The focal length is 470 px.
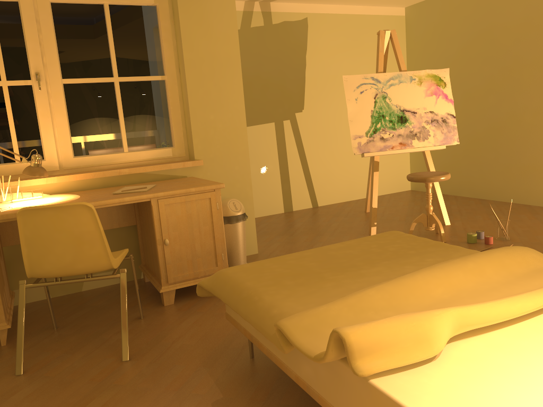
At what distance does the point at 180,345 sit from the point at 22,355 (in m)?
0.74

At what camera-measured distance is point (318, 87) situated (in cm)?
566

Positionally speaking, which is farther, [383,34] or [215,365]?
[383,34]

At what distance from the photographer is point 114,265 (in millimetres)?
2396

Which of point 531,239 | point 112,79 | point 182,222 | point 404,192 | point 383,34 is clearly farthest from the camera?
point 404,192

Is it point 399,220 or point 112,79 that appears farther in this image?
point 399,220

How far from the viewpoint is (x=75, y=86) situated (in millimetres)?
3339

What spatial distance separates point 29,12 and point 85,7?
1.20 ft

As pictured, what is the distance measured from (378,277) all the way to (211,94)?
226 cm

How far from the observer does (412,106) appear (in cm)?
432

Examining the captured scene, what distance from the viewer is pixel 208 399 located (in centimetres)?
190

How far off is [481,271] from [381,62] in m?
2.97

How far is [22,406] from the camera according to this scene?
196 centimetres

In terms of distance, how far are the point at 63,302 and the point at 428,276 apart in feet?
8.17

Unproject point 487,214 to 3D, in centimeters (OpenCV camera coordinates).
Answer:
(214, 11, 467)

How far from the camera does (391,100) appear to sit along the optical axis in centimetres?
428

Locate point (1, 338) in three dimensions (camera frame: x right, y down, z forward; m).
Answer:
(-1.47, 0.74, 2.56)

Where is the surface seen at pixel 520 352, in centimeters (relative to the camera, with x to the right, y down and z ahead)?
(70, 42, 133)

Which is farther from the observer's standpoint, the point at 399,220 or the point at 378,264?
the point at 399,220

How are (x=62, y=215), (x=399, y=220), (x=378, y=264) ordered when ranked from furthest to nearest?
(x=399, y=220)
(x=62, y=215)
(x=378, y=264)

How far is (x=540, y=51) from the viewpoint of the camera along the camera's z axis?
4.61m

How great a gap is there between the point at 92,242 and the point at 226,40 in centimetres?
204

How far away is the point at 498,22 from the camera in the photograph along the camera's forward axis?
496 centimetres
